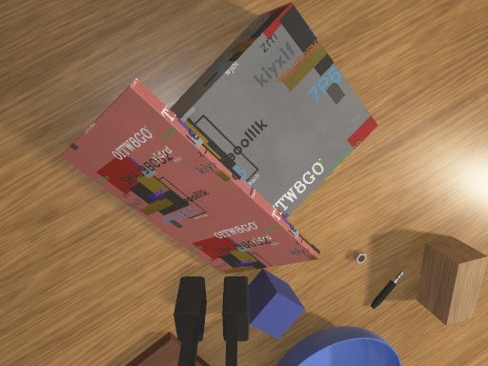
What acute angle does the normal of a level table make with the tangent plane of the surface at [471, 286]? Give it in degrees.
90
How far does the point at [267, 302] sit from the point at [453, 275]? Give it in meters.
0.17
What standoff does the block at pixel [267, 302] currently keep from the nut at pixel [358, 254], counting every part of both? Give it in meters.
0.06
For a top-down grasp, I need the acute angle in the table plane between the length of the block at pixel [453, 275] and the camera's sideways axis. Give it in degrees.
87
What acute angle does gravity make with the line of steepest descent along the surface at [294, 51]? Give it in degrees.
90
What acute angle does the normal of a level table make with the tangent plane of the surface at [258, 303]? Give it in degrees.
0
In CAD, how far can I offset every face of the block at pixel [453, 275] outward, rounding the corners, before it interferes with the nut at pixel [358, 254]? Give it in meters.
0.07
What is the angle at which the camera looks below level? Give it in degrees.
64
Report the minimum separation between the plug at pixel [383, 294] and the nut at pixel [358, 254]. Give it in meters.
0.05
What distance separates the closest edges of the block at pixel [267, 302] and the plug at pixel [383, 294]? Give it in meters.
0.10
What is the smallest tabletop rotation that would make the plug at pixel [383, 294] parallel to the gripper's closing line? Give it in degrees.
51
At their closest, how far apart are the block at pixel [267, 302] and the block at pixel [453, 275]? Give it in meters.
0.14
